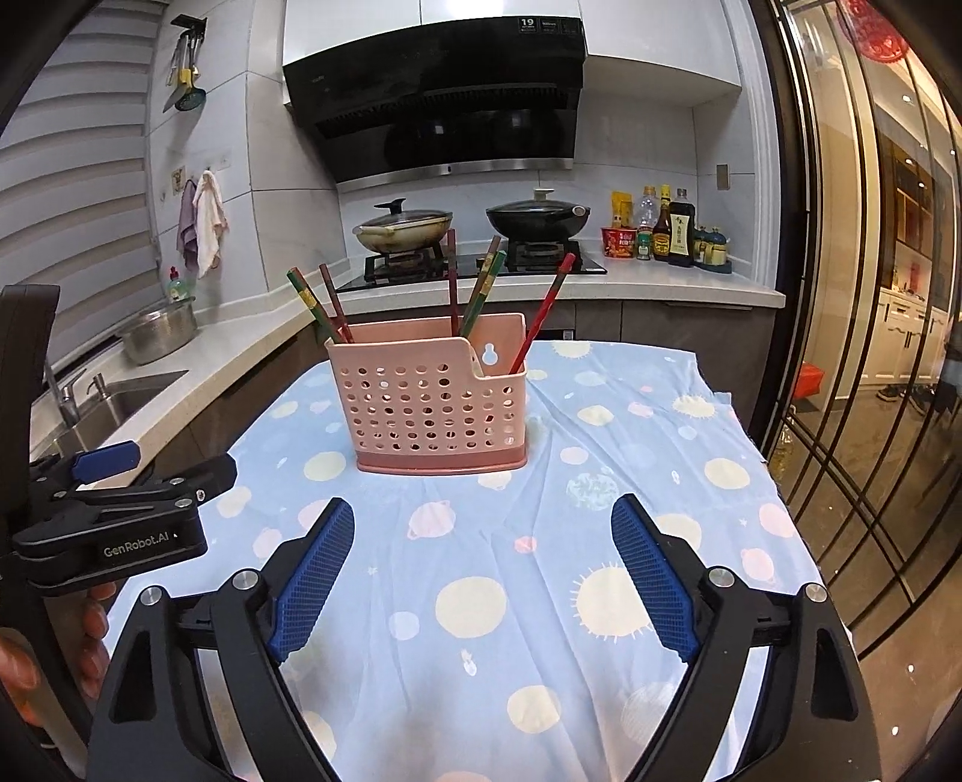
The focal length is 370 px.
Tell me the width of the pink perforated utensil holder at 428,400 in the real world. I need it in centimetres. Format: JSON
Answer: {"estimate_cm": 17.8}
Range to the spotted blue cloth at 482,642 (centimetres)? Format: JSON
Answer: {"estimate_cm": 21.8}
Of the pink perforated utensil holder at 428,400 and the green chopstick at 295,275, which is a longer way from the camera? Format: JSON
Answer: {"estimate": "pink perforated utensil holder"}
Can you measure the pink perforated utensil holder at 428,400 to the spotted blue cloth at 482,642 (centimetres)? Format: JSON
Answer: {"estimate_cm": 21.0}
